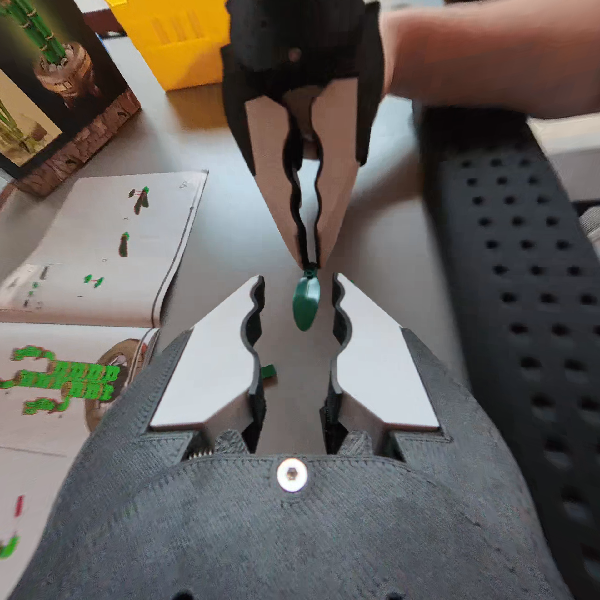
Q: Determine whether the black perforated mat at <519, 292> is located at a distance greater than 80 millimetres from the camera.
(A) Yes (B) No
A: A
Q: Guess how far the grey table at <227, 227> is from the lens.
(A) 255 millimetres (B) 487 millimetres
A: A
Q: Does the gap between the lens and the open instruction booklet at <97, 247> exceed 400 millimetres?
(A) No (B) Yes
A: A
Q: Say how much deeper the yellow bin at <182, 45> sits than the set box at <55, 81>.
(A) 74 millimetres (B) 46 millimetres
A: B
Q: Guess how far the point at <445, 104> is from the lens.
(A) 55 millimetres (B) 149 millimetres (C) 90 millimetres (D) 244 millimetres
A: D
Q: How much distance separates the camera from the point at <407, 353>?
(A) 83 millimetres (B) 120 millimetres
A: A
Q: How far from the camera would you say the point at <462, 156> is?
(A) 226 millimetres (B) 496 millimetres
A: A
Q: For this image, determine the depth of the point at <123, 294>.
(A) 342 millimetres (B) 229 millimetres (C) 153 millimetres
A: B
